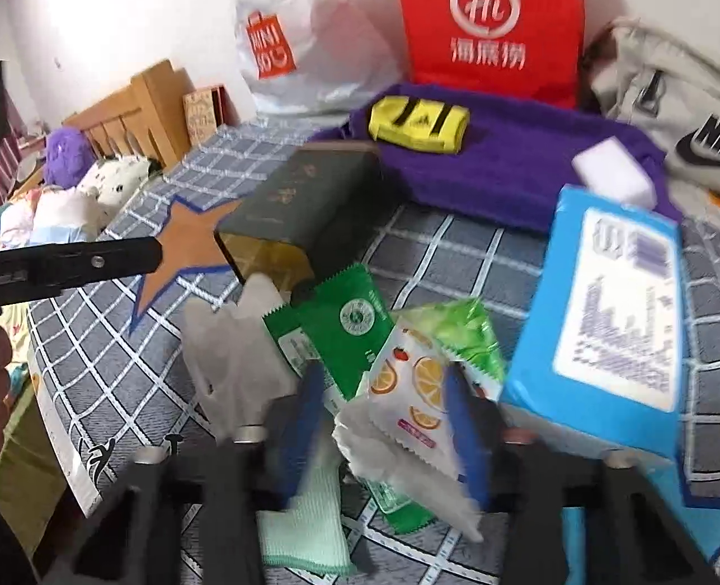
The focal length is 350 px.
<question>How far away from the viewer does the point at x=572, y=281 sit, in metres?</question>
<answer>The camera is 0.144 m from the point at x=572, y=281.</answer>
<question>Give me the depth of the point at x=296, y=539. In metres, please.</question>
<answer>The point at x=296, y=539 sits about 0.130 m away.</answer>
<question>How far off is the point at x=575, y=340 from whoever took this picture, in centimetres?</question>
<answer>Roughly 12.6 cm from the viewpoint.</answer>
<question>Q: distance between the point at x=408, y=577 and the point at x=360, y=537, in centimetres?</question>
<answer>approx 3.2 cm</answer>
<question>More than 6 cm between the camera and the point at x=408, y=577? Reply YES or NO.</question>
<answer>YES.</answer>
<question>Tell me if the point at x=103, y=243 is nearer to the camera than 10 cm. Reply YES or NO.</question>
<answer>NO.</answer>
